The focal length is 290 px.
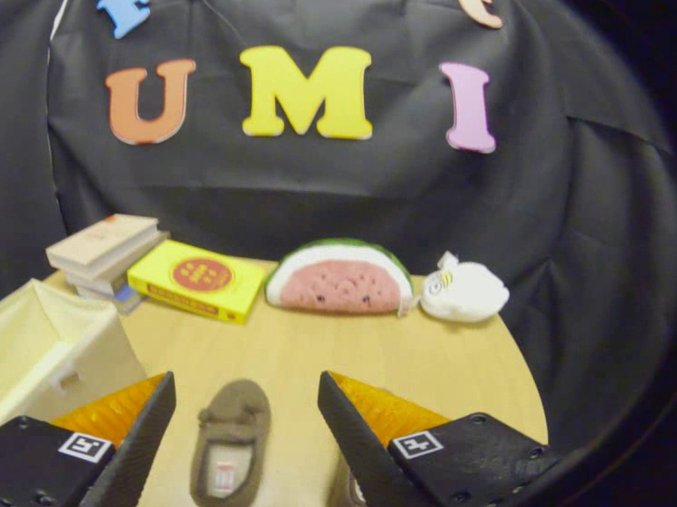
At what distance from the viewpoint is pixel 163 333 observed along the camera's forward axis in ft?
1.460

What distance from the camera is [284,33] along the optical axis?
57.9 cm

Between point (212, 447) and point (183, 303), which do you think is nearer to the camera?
point (212, 447)

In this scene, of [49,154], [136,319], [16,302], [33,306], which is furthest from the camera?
[49,154]

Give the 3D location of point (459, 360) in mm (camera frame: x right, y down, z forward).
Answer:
(244, 226, 488)

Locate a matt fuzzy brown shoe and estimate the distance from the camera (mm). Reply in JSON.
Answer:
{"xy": [230, 444], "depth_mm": 267}

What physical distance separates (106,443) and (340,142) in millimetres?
806

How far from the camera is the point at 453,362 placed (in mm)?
480

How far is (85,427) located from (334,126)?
2.654 ft

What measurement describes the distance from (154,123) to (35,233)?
65.9cm

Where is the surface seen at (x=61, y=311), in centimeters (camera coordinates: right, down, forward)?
(-39.3, 10.8, 27.7)

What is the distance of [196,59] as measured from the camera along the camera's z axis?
0.600 metres

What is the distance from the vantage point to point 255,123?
70.5cm

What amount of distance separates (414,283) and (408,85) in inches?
23.73

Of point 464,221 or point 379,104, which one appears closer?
point 379,104

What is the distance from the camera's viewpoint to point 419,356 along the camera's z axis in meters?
0.496

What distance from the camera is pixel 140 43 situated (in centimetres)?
53.4

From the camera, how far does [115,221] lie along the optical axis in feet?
2.119
